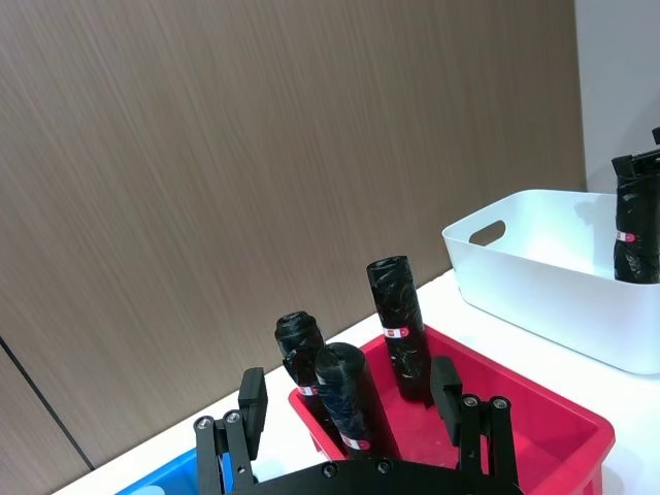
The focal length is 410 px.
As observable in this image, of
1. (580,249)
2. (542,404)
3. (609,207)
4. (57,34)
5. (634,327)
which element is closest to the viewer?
(542,404)

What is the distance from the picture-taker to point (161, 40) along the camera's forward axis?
468mm

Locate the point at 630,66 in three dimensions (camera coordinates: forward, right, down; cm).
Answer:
(69.8, 51.9, -30.4)

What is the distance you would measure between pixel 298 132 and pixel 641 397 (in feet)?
1.599

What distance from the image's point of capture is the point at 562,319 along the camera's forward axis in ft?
1.479

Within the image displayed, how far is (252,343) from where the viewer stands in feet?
1.917

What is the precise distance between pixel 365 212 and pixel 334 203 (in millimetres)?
56

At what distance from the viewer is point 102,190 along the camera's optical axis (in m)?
0.469

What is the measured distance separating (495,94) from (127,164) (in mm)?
592

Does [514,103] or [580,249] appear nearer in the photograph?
[580,249]

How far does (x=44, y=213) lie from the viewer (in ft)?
1.469

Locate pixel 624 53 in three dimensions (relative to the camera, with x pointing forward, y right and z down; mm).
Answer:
(698, 508, -328)

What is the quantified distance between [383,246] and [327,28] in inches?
12.96

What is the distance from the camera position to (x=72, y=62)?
436 millimetres

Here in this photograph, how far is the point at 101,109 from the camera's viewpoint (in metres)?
0.455

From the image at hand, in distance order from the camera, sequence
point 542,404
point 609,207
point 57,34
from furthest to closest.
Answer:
point 609,207
point 57,34
point 542,404

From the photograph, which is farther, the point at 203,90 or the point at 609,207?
the point at 609,207

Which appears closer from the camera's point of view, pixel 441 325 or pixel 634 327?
pixel 634 327

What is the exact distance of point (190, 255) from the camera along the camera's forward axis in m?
0.525

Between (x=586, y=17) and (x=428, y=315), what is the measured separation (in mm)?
614

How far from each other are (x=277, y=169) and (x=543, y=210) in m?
0.423

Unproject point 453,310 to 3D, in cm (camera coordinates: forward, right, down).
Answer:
(61.5, 18.4, 10.5)

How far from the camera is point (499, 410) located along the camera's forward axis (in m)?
0.158
